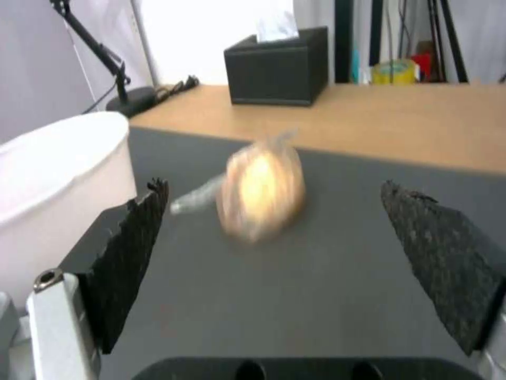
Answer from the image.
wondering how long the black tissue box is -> Roughly 22.9 cm.
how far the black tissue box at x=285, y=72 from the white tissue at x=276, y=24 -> I get 7.7 cm.
